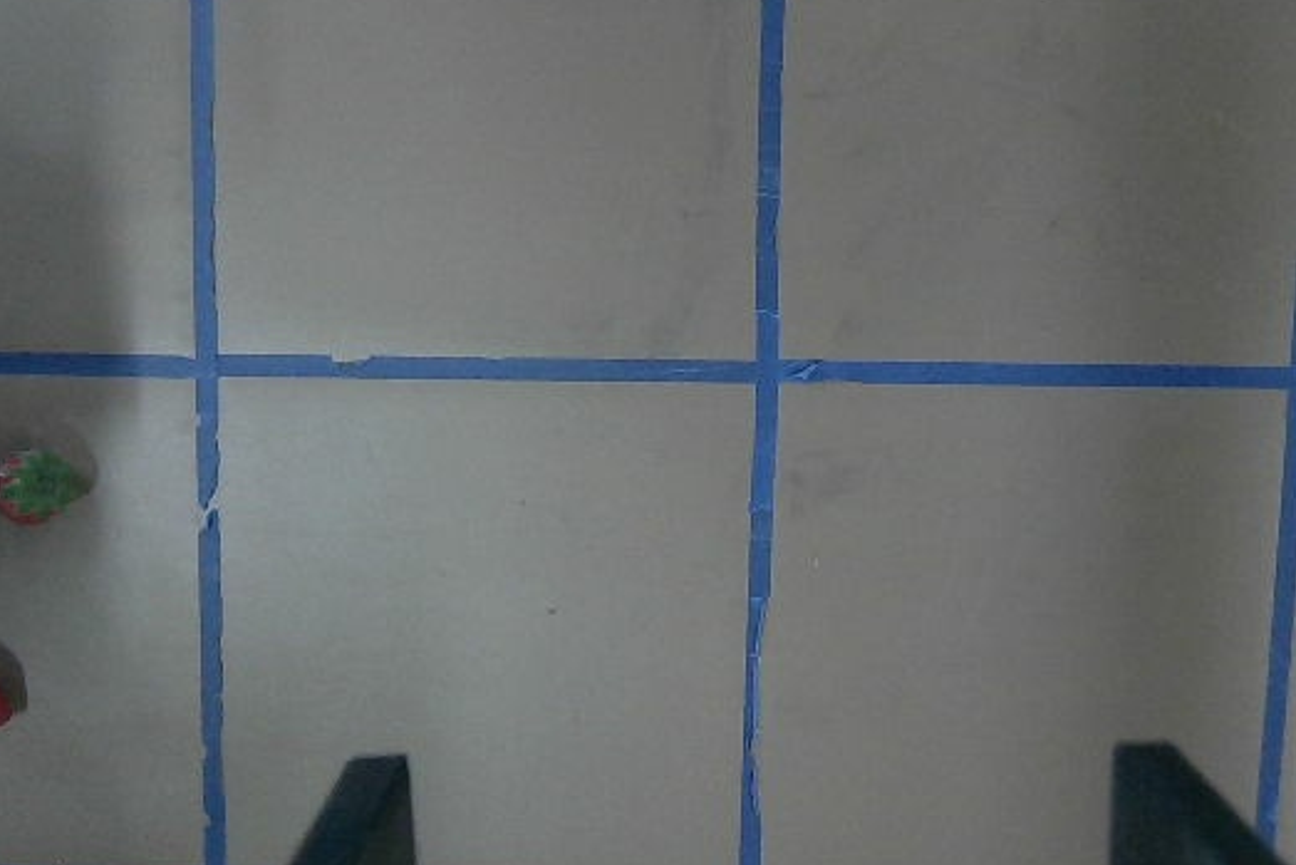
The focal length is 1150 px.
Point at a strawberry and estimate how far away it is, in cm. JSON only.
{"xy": [33, 484], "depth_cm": 47.8}
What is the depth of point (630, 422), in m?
0.506
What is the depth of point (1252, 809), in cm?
52.8
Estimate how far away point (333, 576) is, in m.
0.510
